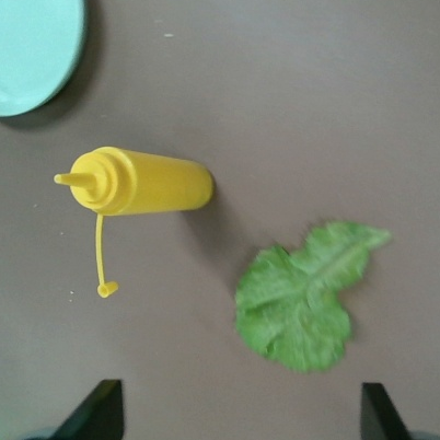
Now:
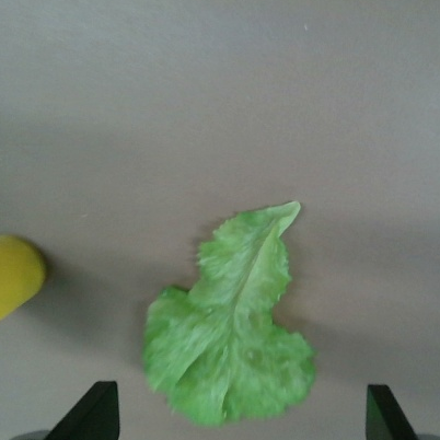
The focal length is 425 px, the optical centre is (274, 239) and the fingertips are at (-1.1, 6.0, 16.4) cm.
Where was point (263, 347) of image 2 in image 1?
[319, 311]
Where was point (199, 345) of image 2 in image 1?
[278, 291]
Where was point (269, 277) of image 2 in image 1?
[347, 270]
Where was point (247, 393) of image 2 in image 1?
[289, 344]
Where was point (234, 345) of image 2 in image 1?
[299, 305]
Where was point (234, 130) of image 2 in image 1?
[371, 169]
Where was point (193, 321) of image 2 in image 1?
[283, 273]
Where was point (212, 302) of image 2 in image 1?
[301, 268]
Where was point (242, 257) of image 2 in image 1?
[335, 250]
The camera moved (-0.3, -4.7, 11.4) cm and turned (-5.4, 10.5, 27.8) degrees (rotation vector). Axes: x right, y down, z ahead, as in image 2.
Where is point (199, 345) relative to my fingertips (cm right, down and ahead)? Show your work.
Same point in image 1: (278, 291)
Lens distortion: small
Without the rotation = (278, 291) rotated by (5.4, -10.5, -27.8) degrees = (217, 263)
Shift in y = 263 − 345 = -82 px
Pixels from centre = 263 − 239 = 24 px
Depth = (focal length × move down − pixels from centre × move ahead) ÷ shift = (425 × (-4.7) − 24 × 11.4) ÷ (-82) = (-1997.5 − 273.6) ÷ (-82) = -2271.1 ÷ (-82) = 27.7 cm
Right of the camera = (x − centre x) × depth ÷ focal length = (199 − 274) × 27.7 ÷ 425 = -4.9 cm
Down from the camera = (y − centre y) × depth ÷ focal length = (345 − 239) × 27.7 ÷ 425 = 6.9 cm
From the fingertips = (right, down, depth) − fingertips = (-4.9, 6.9, 27.7) − (-1.1, 6.0, 16.4) = (-3.8, 0.9, 11.3) cm
Between the fingers? no
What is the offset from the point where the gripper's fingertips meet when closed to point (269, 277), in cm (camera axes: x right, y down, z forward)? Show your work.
Same point in image 1: (347, 270)
Lens distortion: small
Without the rotation = (347, 270) rotated by (5.4, -10.5, -27.8) degrees = (268, 213)
Shift in y = 213 − 277 = -64 px
Pixels from centre = 213 − 239 = -26 px
Depth = (focal length × move down − pixels from centre × move ahead) ÷ shift = (425 × (-4.7) − (-26) × 11.4) ÷ (-64) = (-1997.5 − (-296.4)) ÷ (-64) = -1701.1 ÷ (-64) = 26.6 cm
Right of the camera = (x − centre x) × depth ÷ focal length = (269 − 274) × 26.6 ÷ 425 = -0.3 cm
Down from the camera = (y − centre y) × depth ÷ focal length = (277 − 239) × 26.6 ÷ 425 = 2.4 cm
From the fingertips = (right, down, depth) − fingertips = (-0.3, 2.4, 26.6) − (-1.1, 6.0, 16.4) = (0.8, -3.6, 10.2) cm
Between the fingers? no
